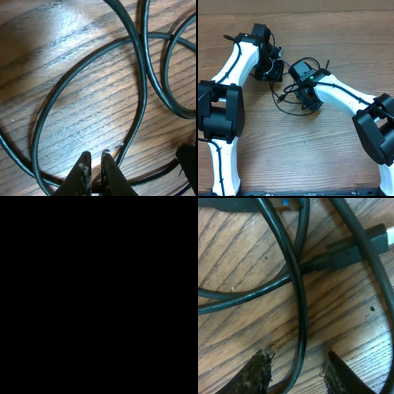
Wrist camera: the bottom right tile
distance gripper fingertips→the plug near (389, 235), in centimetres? 7.3 centimetres, roughly.
